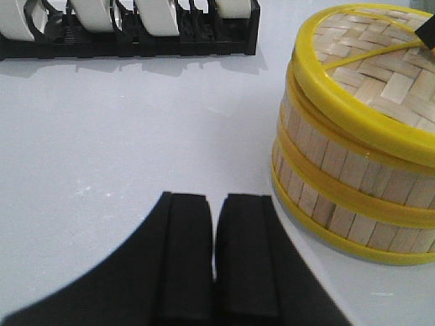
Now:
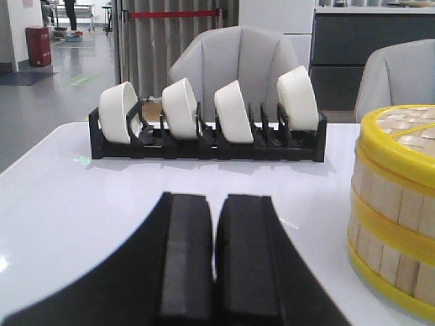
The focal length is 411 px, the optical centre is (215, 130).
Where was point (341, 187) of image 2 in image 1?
[272, 89]
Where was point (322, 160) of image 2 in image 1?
[253, 53]
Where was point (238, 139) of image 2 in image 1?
[163, 33]
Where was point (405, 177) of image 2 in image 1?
[331, 130]
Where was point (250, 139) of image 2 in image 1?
[176, 33]
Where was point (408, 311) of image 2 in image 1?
[322, 237]
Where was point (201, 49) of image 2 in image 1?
out of view
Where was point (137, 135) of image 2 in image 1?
[42, 30]
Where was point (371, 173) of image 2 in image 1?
[298, 115]
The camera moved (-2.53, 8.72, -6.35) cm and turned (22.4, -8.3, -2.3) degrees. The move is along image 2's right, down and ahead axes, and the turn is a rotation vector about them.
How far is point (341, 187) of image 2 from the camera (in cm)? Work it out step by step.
Same point in image 1: (272, 89)
Lens distortion: small
With the camera's turn undone = (272, 89) rotated by (-22.4, 8.3, 2.3) degrees = (337, 259)
Shift in y = 259 − 187 = 72 px
Pixels from centre = 259 − 130 = 129 px
Depth = (focal length × move down − pixels from centre × move ahead) ÷ shift = (411 × 8.72 − 129 × (-6.35)) ÷ 72 = (3583.92 − (-819.15)) ÷ 72 = 4403.07 ÷ 72 = 61.2 cm
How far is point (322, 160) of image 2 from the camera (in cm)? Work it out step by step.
Same point in image 1: (253, 53)
Lens distortion: small
With the camera's turn undone = (253, 53) rotated by (-22.4, 8.3, 2.3) degrees = (315, 219)
Shift in y = 219 − 160 = 59 px
Pixels from centre = 219 − 130 = 89 px
Depth = (focal length × move down − pixels from centre × move ahead) ÷ shift = (411 × 8.72 − 89 × (-6.35)) ÷ 59 = (3583.92 − (-565.15)) ÷ 59 = 4149.07 ÷ 59 = 70.3 cm
